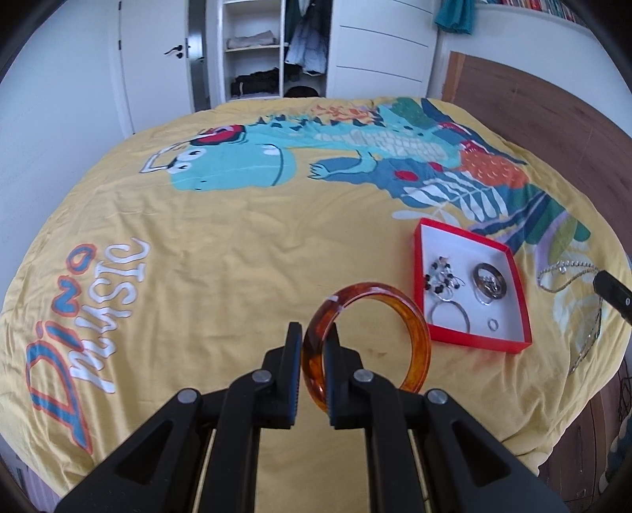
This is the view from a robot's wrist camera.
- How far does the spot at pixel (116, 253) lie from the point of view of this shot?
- 0.341 m
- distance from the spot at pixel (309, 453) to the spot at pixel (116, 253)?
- 0.444 m
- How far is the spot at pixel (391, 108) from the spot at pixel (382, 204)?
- 0.817 m
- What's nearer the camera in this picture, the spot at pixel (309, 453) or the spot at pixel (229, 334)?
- The spot at pixel (309, 453)
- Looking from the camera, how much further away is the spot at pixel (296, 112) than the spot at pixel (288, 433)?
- 0.645 m
